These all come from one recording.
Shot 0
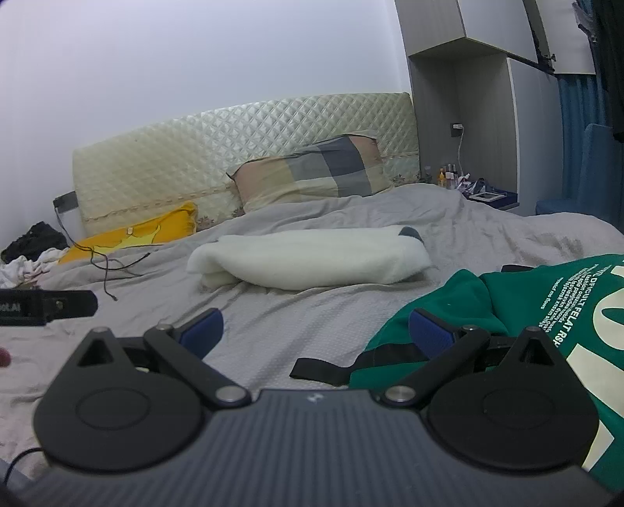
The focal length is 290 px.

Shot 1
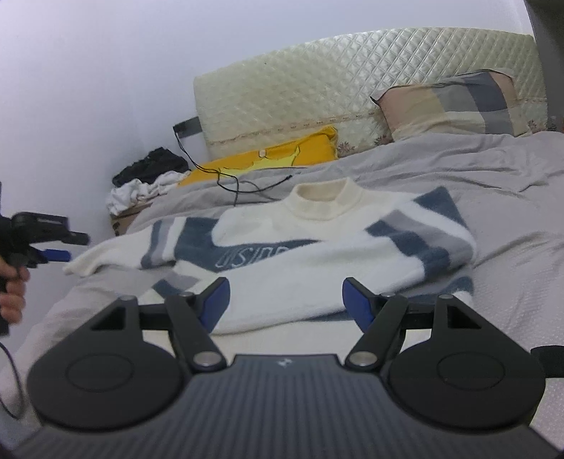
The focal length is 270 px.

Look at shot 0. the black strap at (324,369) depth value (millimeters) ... 322
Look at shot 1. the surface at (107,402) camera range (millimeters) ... 37
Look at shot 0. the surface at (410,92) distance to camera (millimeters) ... 1528
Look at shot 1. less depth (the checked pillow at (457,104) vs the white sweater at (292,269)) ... white sweater
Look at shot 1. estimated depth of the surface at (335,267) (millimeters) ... 367
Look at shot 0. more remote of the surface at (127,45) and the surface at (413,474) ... surface at (127,45)
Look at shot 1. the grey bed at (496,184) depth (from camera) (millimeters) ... 470
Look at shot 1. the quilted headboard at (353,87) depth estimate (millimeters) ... 1008
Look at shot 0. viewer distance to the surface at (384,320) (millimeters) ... 404
